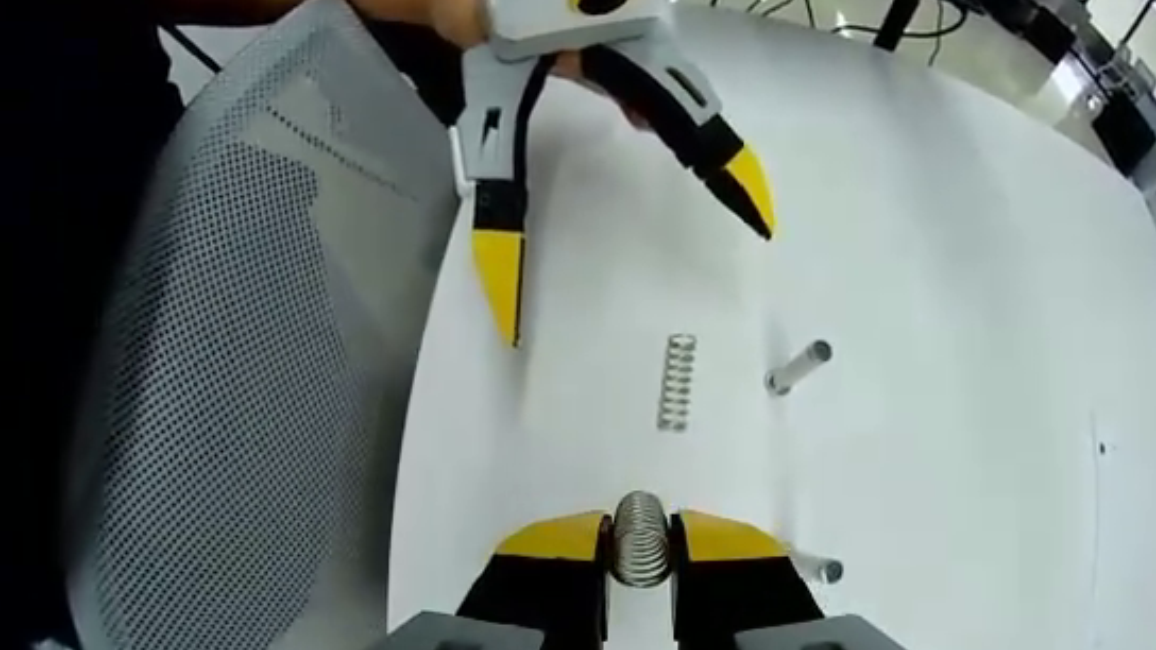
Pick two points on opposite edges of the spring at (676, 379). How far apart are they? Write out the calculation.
Actual size ≈ 5.4 cm
Edges: (671, 429), (681, 334)
Size in pixels = √((681 - 671)² + (429 - 334)²) = 96 px
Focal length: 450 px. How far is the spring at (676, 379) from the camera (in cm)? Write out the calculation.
Distance = focal length × actual size / size in pixels = 450 × 5.4 / 96 = 25.3 cm
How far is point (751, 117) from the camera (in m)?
0.336
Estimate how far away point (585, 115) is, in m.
0.326
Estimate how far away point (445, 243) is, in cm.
30.8
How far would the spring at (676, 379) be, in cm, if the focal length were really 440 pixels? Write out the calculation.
Distance = focal length × actual size / size in pixels = 440 × 5.4 / 96 = 24.8 cm
